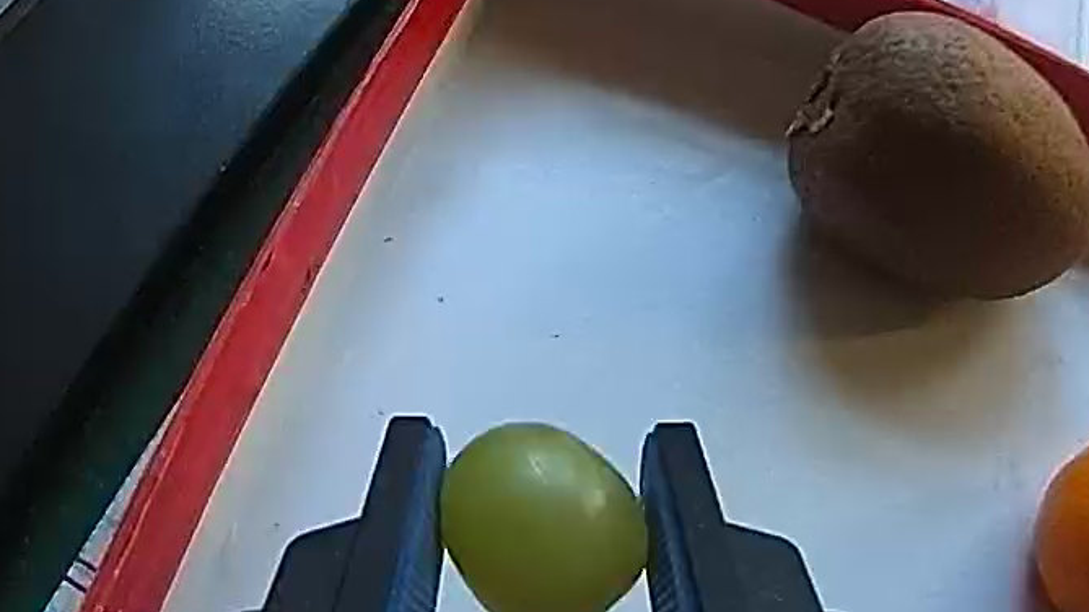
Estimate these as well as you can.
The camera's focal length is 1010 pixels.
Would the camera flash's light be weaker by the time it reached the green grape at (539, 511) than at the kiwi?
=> no
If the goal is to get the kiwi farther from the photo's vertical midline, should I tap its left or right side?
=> left
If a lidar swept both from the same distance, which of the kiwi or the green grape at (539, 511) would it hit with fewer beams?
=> the green grape
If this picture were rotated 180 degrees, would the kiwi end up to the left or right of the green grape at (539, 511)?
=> left
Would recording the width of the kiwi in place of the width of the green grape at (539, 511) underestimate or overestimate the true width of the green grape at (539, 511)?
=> overestimate
